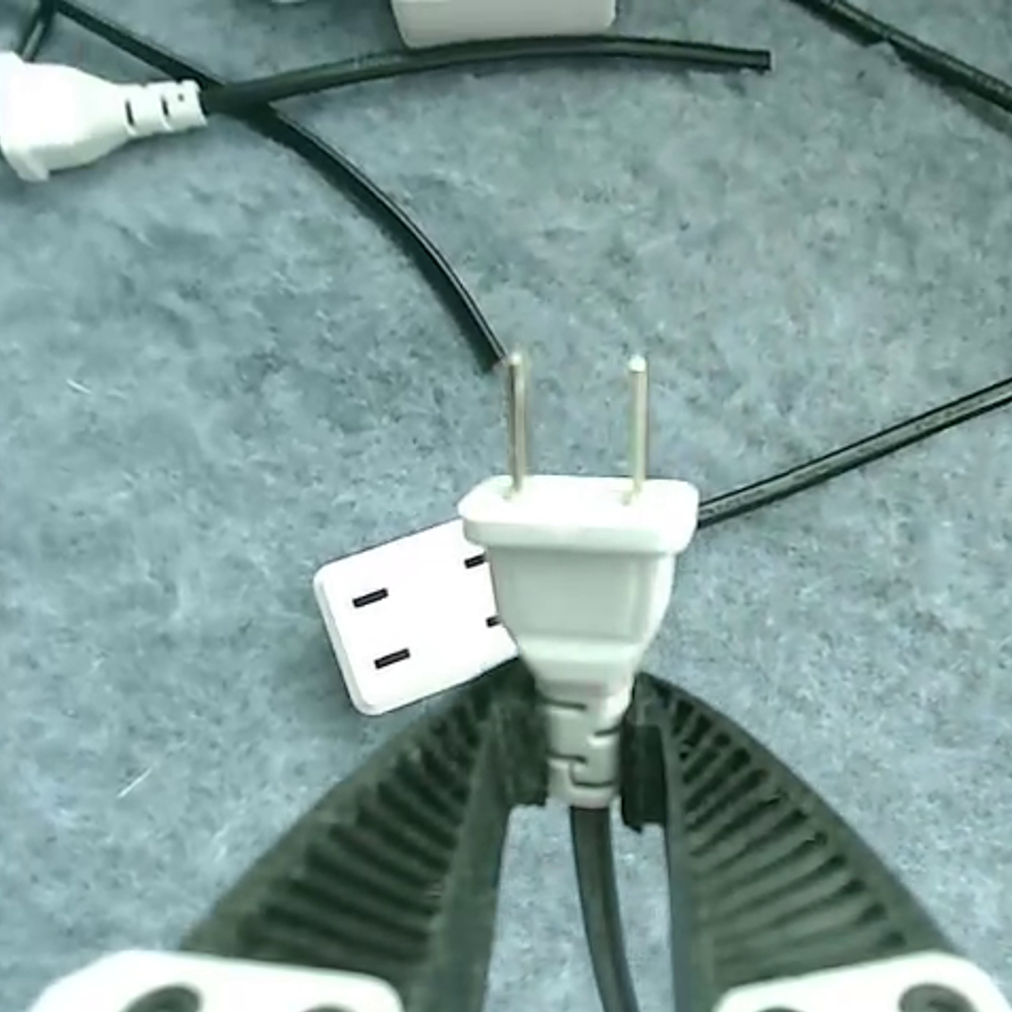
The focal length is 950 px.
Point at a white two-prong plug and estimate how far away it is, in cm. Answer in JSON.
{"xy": [584, 550], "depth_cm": 9.6}
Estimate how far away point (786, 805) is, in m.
0.095
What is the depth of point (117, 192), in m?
0.205
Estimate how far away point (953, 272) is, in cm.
22.4
